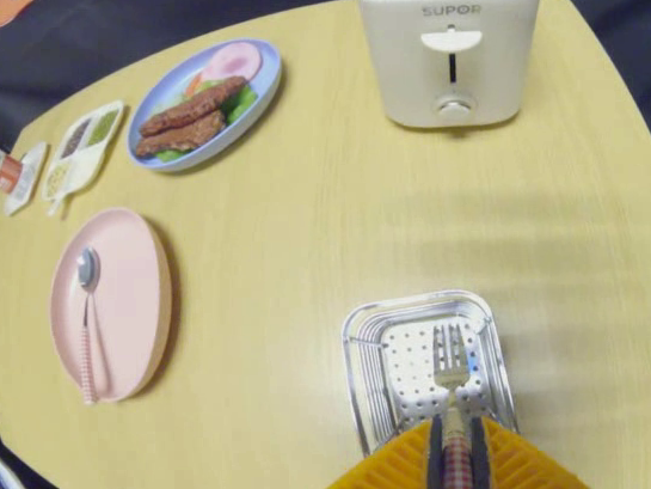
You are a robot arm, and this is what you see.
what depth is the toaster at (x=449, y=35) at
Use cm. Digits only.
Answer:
21.0
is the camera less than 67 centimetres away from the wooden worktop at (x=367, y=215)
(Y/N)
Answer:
Y
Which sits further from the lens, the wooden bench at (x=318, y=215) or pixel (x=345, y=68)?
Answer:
pixel (x=345, y=68)
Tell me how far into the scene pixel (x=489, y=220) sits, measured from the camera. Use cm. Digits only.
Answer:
28.7
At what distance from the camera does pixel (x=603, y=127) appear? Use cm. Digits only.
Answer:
28.1
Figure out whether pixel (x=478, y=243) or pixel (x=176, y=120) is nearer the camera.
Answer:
pixel (x=478, y=243)
